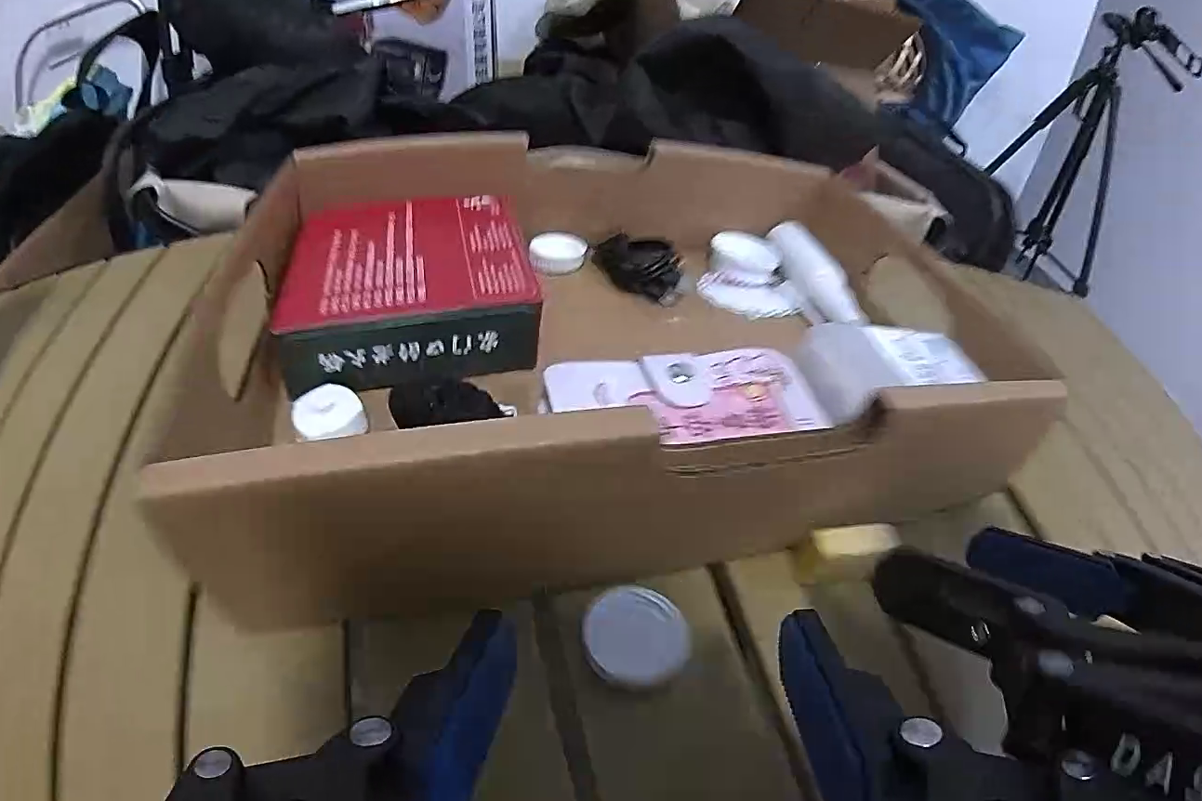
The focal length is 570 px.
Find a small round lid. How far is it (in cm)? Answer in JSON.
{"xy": [638, 636], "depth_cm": 15.9}
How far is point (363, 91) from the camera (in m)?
0.30
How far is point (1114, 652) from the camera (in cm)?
9.4
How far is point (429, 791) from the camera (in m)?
0.07
